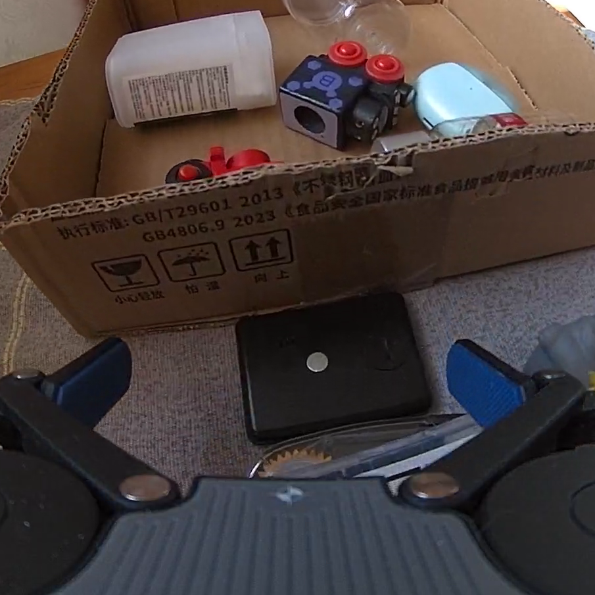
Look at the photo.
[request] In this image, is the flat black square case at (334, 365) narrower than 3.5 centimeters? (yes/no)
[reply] no
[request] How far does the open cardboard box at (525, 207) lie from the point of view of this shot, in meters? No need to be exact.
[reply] 0.17 meters
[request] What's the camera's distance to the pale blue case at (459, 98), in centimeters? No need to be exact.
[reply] 22 centimeters
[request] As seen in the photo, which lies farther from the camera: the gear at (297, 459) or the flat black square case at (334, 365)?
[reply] the flat black square case
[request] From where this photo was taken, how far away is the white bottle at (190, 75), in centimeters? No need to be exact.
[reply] 23 centimeters
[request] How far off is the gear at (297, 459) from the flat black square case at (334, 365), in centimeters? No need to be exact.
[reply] 4 centimeters
